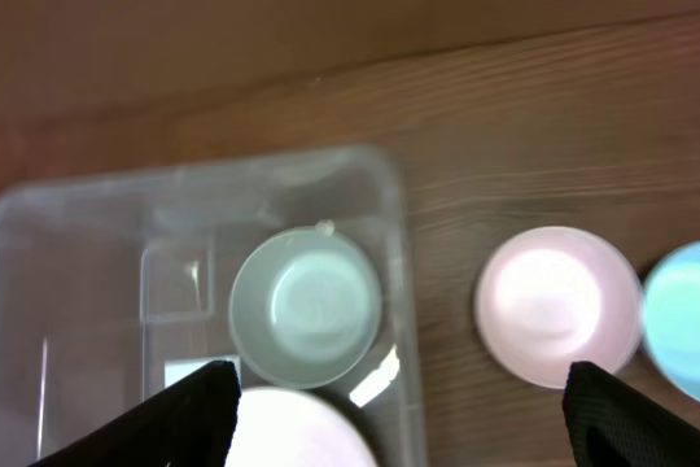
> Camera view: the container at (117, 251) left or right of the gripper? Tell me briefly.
Hmm, left.
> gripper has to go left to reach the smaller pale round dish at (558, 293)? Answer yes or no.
no
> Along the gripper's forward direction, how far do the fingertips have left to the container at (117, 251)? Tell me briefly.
Roughly 29 cm.
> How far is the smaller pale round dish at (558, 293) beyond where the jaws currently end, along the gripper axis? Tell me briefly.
The smaller pale round dish at (558, 293): 23 cm.
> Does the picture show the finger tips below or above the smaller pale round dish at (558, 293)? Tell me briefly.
In the picture, the finger tips are below the smaller pale round dish at (558, 293).
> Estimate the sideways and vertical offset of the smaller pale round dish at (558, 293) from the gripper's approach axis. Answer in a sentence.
It's 14 cm right and 13 cm down in the gripper's frame.
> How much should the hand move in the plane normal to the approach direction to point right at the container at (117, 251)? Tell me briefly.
Shift 27 cm left and 12 cm down.
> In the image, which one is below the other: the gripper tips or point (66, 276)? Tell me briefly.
In the image, the gripper tips are below point (66, 276).
